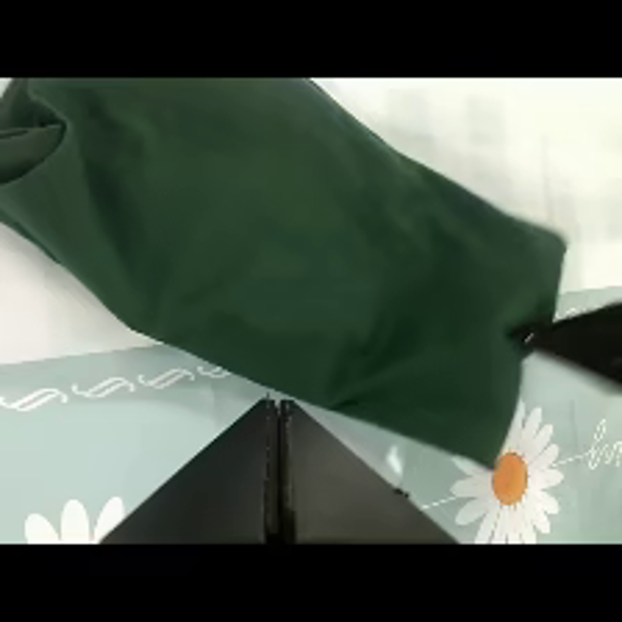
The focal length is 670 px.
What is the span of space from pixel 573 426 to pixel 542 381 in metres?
0.053

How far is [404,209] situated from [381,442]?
152mm

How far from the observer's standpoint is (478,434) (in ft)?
1.558

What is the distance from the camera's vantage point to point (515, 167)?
20.33 inches

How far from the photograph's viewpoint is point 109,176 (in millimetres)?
342

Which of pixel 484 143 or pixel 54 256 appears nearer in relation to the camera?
pixel 54 256

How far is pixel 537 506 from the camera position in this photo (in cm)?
51.8

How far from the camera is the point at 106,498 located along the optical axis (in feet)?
1.115

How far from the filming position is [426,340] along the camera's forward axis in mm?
445

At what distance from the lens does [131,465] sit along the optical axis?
34.7 centimetres

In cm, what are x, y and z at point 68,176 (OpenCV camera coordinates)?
(-10.9, -7.1, 32.7)

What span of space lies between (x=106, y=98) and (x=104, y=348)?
0.422ft

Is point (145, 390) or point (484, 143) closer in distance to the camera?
point (145, 390)

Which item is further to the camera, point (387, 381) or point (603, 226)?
point (603, 226)

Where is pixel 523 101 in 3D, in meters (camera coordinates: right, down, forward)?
(0.184, -0.174, 0.525)

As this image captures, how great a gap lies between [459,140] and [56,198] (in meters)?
0.296

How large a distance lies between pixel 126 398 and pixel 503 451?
0.296 metres

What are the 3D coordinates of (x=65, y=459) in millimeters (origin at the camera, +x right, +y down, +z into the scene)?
(-111, 68, 330)

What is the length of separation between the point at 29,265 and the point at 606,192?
481 millimetres

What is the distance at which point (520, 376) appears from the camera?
1.672 ft

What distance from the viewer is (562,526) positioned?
1.747ft
